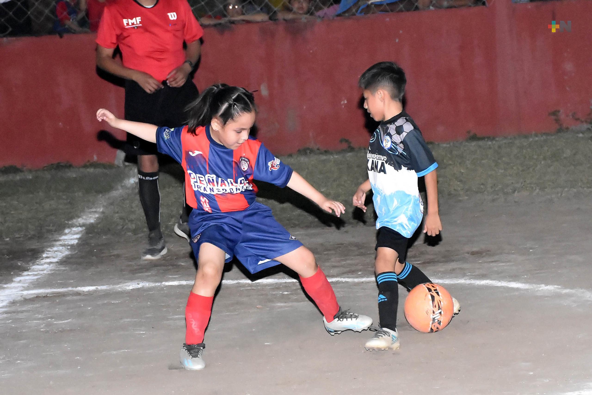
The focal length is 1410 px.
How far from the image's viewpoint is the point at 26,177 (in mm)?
15586

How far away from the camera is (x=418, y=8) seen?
648 inches

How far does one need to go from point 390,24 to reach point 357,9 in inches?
17.6

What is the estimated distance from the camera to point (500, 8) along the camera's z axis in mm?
16344

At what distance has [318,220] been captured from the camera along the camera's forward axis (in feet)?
40.1

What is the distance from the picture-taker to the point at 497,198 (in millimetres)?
12711

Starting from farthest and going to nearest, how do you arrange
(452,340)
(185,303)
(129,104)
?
(129,104), (185,303), (452,340)

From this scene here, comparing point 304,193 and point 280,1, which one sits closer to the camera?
point 304,193

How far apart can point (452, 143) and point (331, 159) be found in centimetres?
168

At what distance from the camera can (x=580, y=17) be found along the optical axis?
54.0 feet

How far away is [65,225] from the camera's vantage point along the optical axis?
12.7 meters

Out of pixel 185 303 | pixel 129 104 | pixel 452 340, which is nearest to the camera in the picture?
pixel 452 340

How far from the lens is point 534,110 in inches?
663

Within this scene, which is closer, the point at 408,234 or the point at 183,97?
the point at 408,234

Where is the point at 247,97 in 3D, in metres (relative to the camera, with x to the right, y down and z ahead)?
(-0.26, -0.53, 7.48)

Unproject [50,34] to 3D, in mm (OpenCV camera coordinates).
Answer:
(-2699, -1791, 15477)

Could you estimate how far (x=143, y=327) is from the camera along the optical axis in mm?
8141

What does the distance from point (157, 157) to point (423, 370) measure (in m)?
7.25

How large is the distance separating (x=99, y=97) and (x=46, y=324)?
7.57 m

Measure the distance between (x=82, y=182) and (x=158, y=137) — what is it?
24.6 feet

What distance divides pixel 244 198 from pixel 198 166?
33cm

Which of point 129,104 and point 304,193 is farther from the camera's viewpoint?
point 129,104

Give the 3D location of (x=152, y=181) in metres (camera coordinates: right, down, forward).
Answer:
(-1.12, -0.13, 10.98)
